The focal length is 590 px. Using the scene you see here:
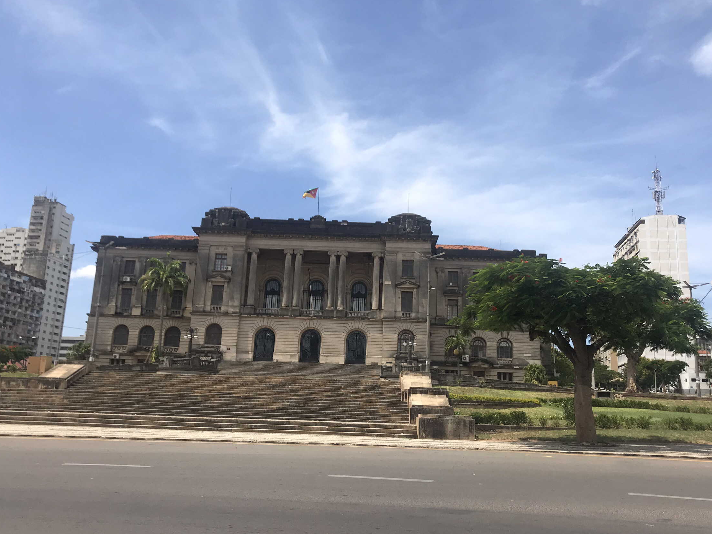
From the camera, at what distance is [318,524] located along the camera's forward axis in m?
7.75

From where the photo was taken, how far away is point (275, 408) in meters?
27.0

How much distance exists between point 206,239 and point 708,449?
48514 mm

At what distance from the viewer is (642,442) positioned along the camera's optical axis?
20.3 m

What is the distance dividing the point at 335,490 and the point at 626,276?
13.0m

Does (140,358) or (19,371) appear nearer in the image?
(19,371)

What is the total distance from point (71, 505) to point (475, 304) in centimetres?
1556

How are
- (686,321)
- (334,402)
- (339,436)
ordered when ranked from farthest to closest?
(686,321) → (334,402) → (339,436)

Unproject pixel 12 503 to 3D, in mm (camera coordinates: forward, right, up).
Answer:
(8954, -5144, -3541)

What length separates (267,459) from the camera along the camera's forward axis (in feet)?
46.8

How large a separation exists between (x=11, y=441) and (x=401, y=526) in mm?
15130

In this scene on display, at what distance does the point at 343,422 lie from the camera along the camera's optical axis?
23.9 m

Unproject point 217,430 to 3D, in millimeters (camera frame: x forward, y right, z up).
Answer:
(23218, -5401, -6384)

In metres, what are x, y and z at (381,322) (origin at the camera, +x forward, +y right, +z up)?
(56.44, 2.46, -5.29)

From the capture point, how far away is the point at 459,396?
34585mm

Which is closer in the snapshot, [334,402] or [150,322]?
[334,402]

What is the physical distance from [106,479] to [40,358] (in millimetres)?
32576

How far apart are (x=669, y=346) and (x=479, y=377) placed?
1412 cm

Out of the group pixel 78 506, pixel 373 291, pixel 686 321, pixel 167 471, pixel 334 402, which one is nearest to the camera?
pixel 78 506

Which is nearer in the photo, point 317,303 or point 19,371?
point 19,371

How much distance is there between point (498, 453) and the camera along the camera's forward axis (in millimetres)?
16772

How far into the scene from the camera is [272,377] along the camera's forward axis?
1596 inches

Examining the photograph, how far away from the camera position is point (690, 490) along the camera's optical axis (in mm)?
10697
